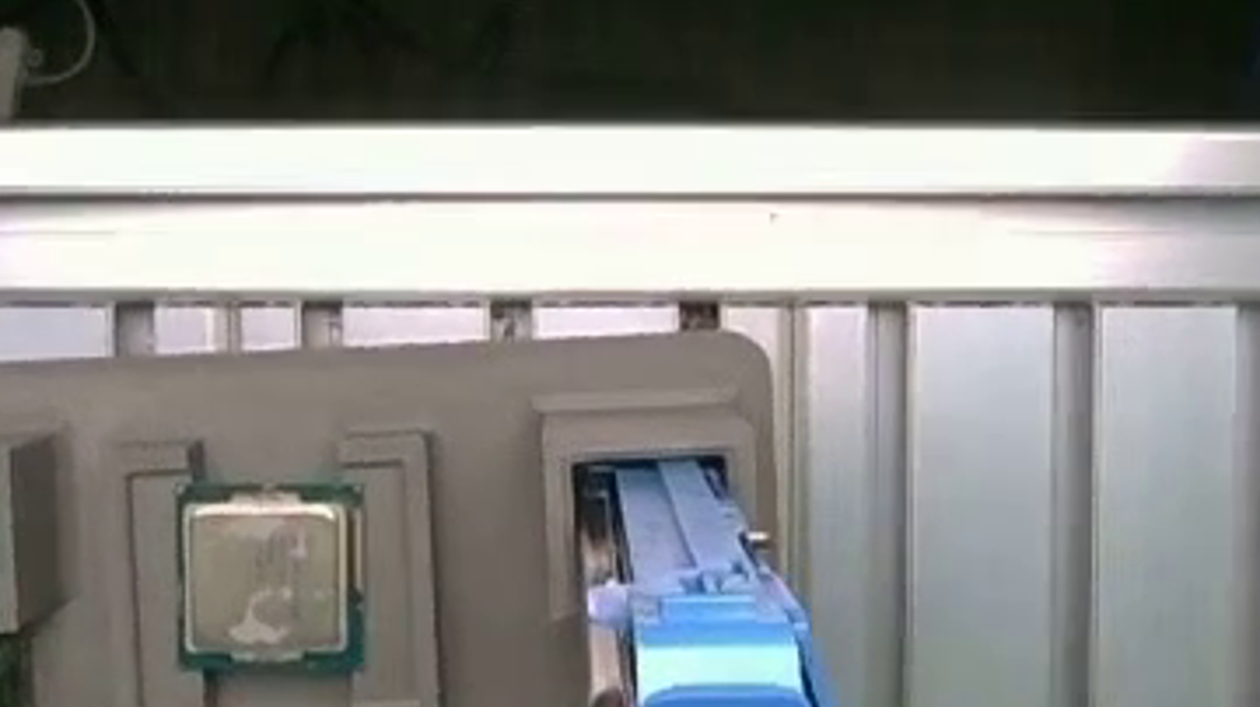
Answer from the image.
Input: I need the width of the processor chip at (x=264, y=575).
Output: About 35mm.
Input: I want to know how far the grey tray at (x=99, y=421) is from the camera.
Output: It's 281mm away.
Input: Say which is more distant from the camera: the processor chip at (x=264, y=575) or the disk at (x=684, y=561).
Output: The processor chip is the farther one.
